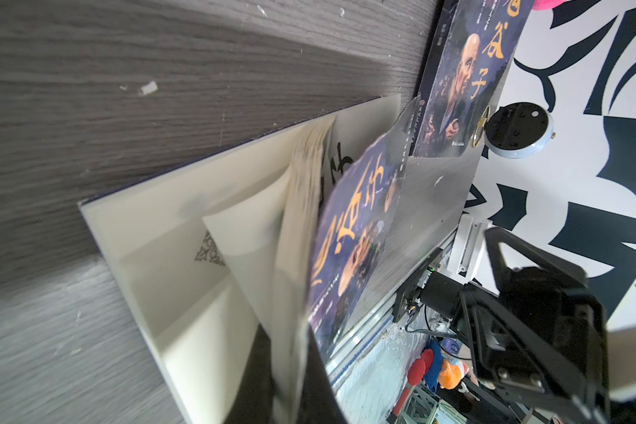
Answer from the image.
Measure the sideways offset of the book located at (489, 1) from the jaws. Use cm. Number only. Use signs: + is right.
20.3

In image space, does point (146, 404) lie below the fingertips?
yep

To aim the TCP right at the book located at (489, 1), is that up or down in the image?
up

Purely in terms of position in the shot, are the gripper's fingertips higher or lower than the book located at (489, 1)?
lower

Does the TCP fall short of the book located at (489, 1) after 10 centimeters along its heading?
yep

